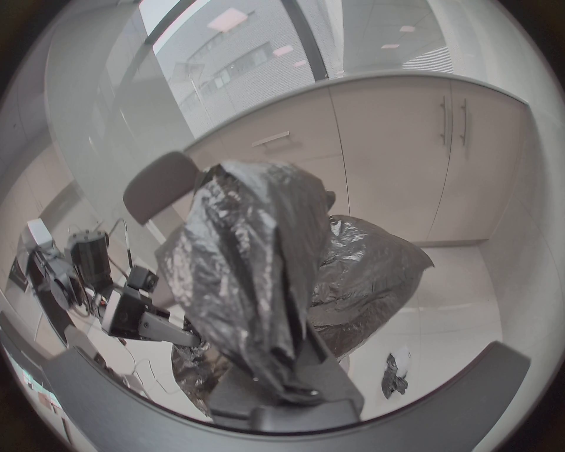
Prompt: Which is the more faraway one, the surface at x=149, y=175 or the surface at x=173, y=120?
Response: the surface at x=173, y=120

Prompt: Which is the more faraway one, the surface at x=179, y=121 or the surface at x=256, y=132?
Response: the surface at x=179, y=121

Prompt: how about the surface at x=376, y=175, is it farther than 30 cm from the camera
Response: yes

